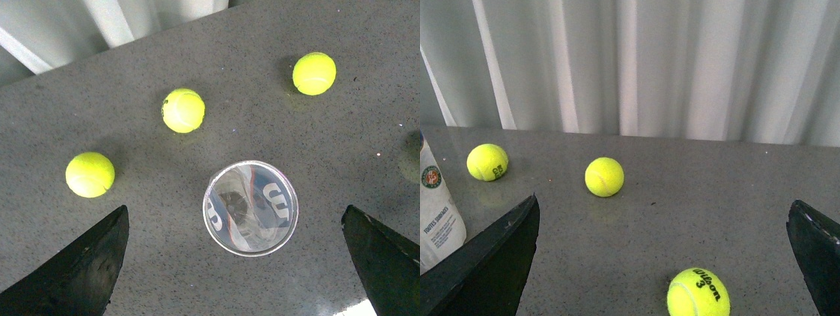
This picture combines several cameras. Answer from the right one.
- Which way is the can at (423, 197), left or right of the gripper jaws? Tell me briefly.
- The can at (423, 197) lies to the gripper's left.
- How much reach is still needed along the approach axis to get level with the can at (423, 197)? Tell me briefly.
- The approach-axis offset between the TCP and the can at (423, 197) is 186 millimeters.
